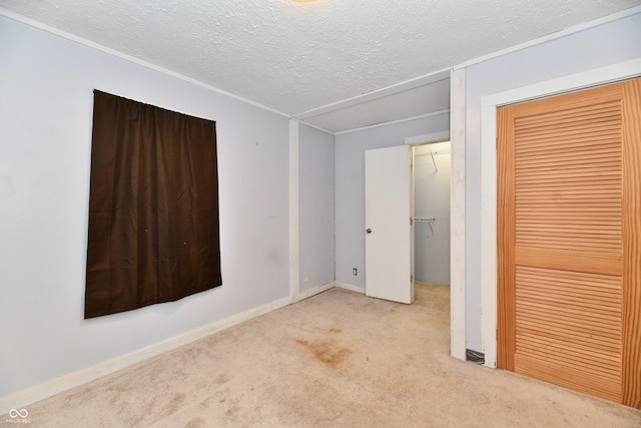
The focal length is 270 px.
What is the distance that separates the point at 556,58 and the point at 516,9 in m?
0.54

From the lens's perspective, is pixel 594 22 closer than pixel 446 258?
Yes

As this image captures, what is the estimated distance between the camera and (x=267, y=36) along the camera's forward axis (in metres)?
1.83

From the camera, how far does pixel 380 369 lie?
2.08m

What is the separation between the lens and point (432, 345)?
7.97 ft

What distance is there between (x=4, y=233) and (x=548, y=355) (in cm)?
368

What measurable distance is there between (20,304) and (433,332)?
10.7 ft

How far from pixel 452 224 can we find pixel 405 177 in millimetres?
1396

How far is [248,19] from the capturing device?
1.67 m

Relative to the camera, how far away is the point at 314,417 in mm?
1600

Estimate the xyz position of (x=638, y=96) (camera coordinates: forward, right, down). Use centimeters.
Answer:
(162, 194, -71)

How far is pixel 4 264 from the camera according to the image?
1.63 metres

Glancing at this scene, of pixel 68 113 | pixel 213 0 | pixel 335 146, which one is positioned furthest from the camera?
pixel 335 146

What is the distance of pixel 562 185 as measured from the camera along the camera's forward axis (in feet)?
6.07

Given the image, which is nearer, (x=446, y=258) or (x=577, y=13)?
(x=577, y=13)

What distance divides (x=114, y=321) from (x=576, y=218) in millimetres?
3418

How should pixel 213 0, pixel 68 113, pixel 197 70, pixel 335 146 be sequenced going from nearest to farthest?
pixel 213 0 → pixel 68 113 → pixel 197 70 → pixel 335 146

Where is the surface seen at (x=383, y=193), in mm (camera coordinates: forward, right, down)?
(3701, 871, -279)

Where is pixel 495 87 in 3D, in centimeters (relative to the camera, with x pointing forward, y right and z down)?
(208, 137, -99)

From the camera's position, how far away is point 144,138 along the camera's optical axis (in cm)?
217

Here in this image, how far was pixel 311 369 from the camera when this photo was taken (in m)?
2.07

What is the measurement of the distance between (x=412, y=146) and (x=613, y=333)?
259 centimetres

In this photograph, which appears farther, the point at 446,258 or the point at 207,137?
the point at 446,258
